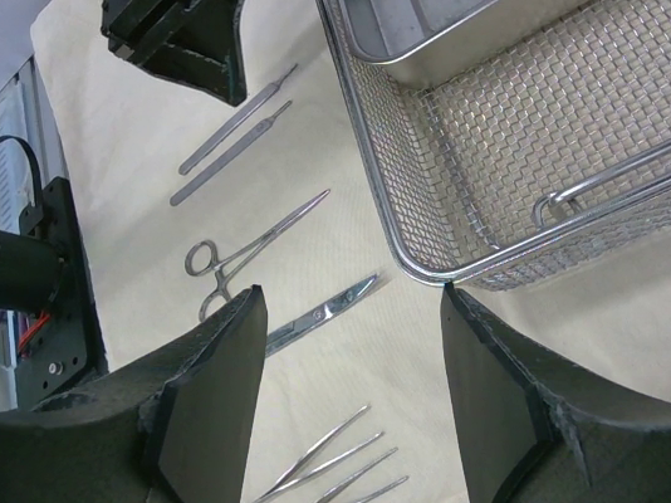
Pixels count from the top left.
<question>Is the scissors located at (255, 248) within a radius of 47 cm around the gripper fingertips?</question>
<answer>yes</answer>
